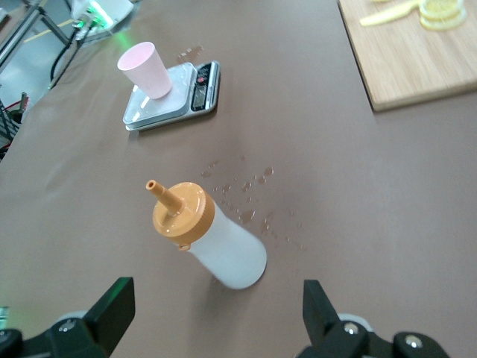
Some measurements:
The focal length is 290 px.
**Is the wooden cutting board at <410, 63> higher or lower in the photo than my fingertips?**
Higher

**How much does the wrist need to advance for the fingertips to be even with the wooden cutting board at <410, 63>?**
Around 0.291 m

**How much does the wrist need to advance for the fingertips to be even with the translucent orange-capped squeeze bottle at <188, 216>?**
Around 0.077 m

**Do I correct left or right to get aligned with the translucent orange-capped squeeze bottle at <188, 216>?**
Left

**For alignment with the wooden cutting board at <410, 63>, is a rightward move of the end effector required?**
Yep

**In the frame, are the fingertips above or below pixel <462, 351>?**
Above

